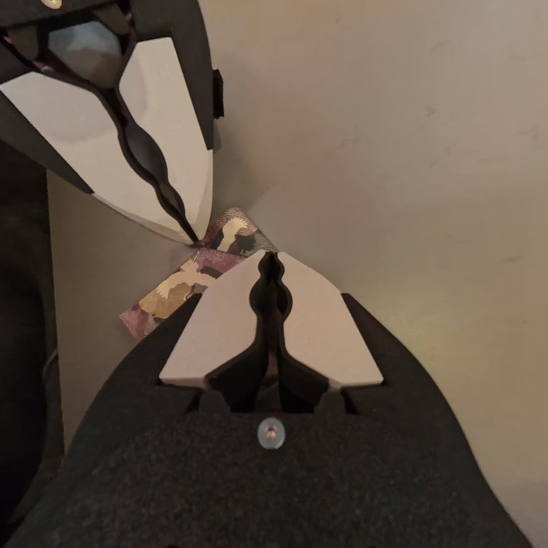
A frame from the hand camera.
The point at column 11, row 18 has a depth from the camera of 70mm.
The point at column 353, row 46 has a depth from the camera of 157mm.
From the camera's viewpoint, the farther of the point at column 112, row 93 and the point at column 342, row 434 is the point at column 112, row 93.
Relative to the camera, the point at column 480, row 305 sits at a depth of 125mm.
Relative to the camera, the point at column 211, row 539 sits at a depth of 37mm.
